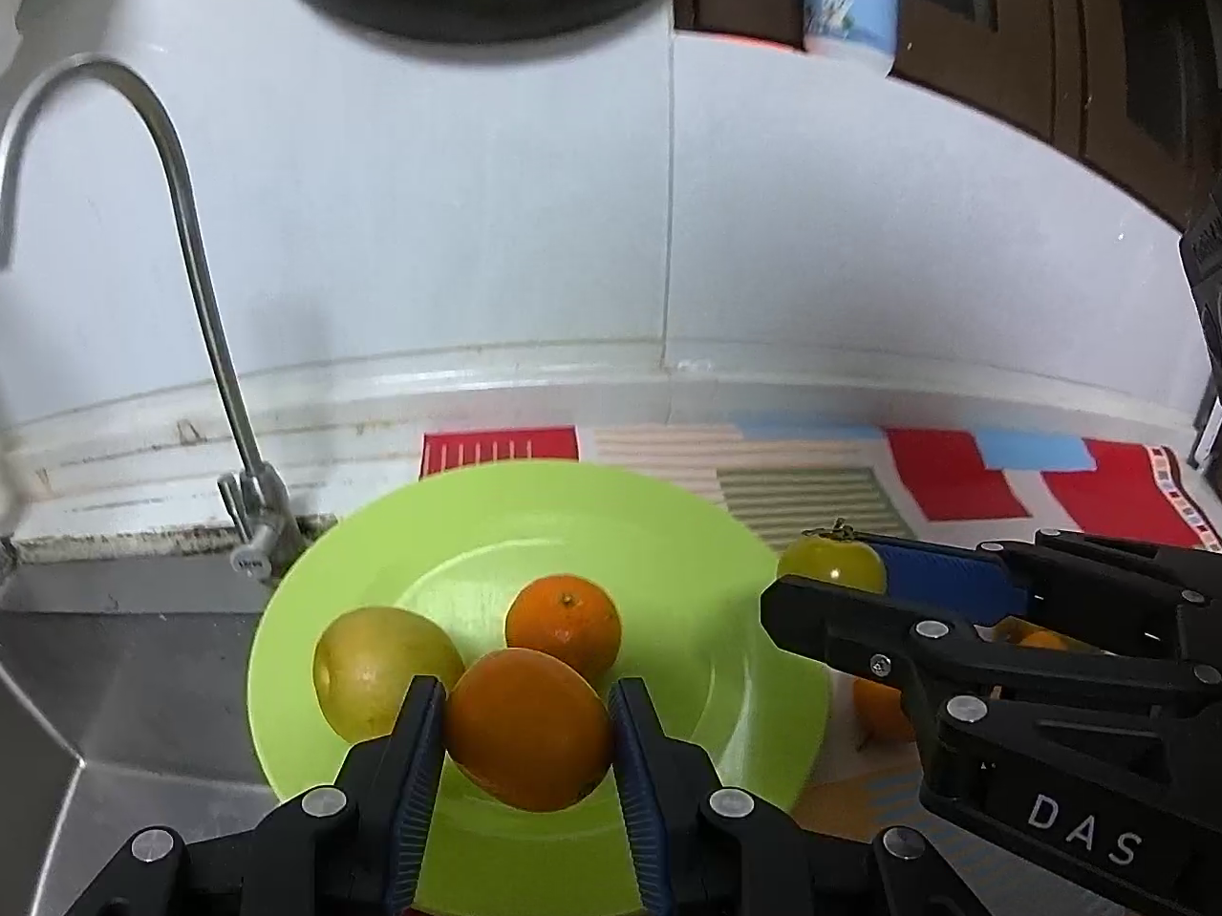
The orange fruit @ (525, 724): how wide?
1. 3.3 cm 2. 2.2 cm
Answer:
1.
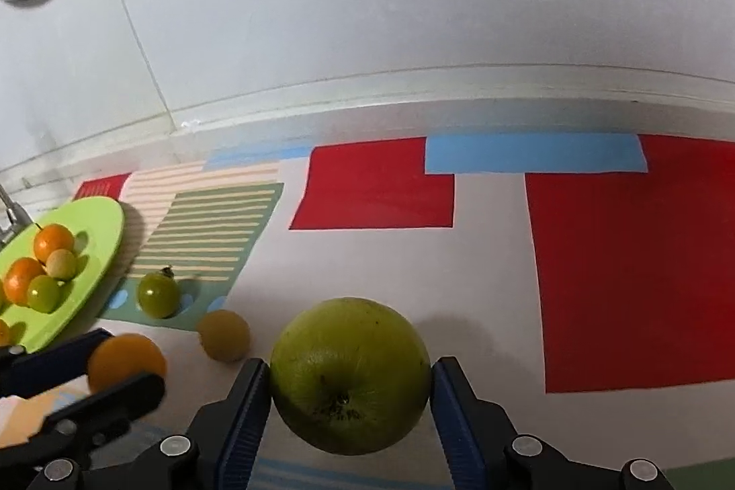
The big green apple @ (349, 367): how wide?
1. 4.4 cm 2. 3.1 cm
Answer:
1.
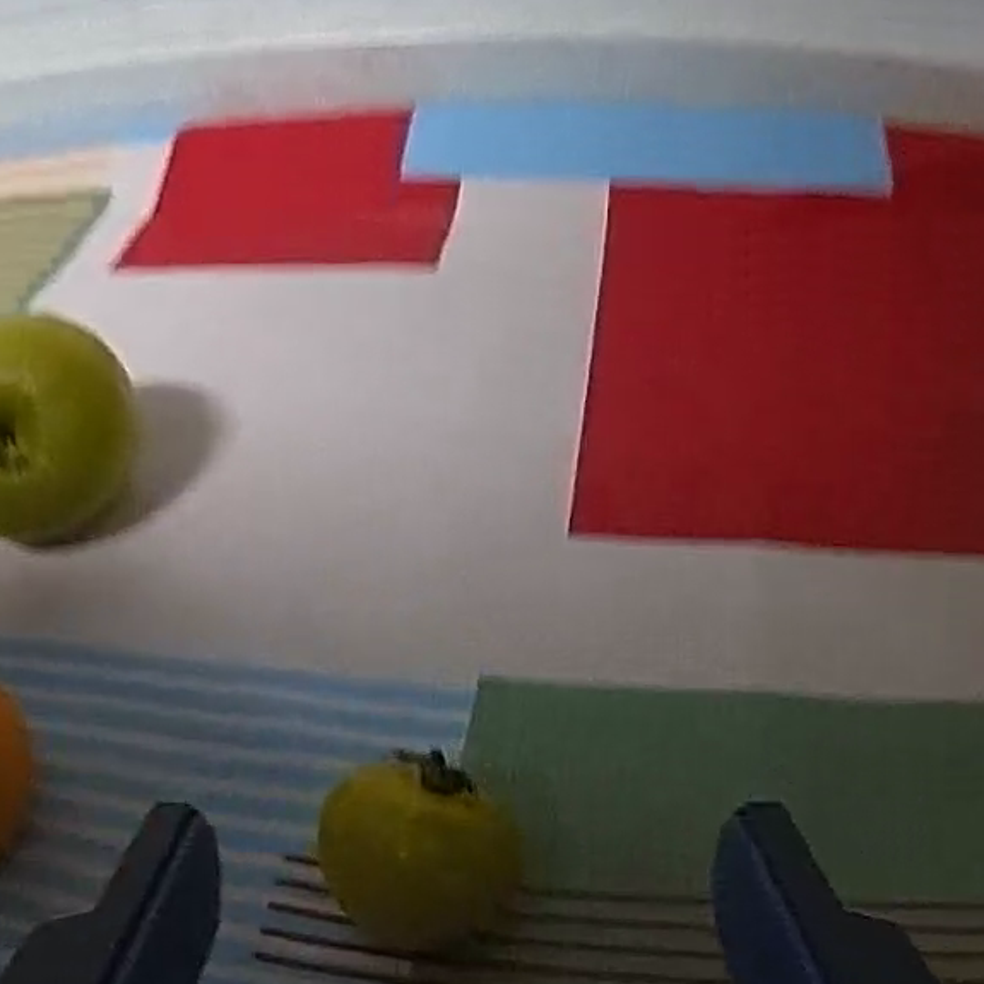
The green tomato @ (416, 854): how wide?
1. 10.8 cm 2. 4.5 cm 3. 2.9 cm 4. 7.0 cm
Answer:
3.
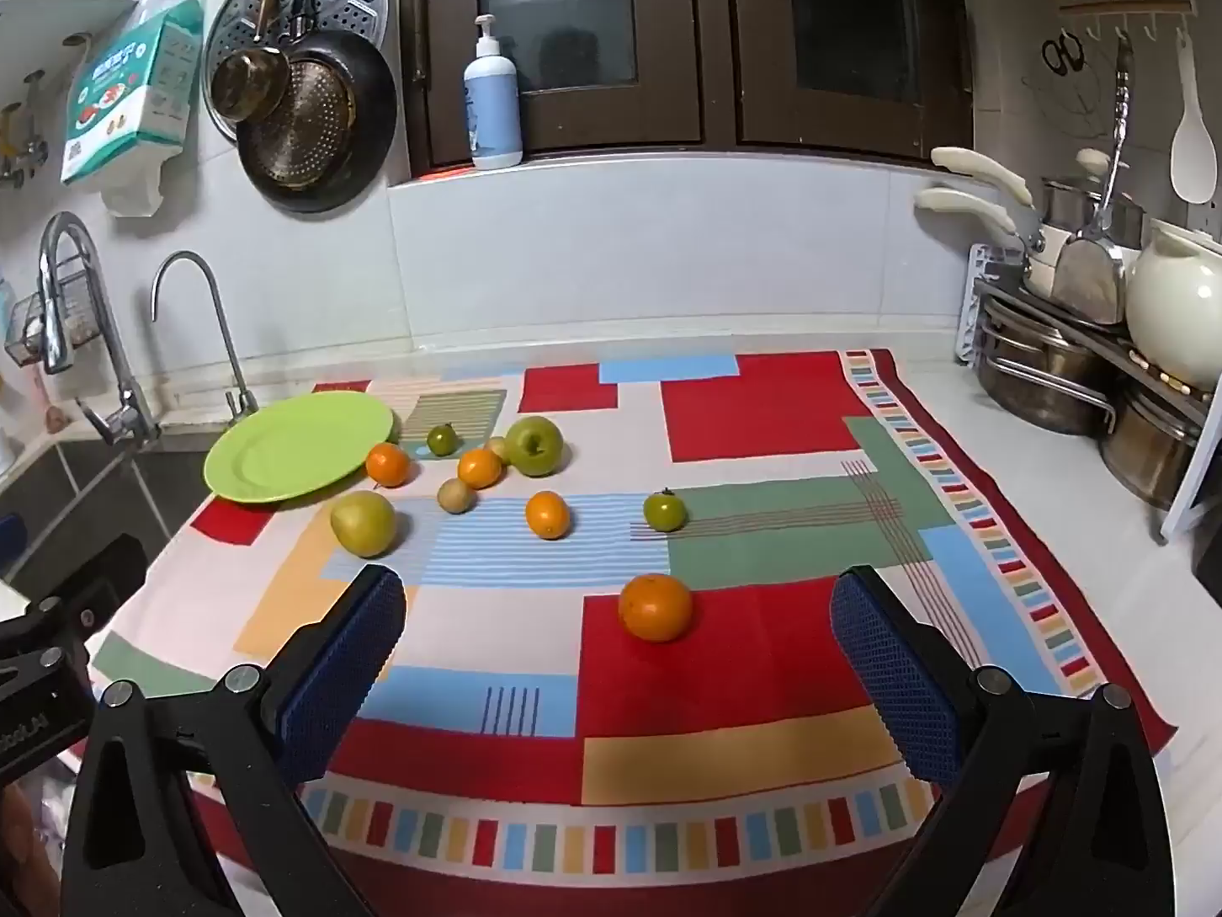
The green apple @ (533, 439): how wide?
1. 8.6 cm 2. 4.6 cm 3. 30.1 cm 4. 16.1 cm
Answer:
2.
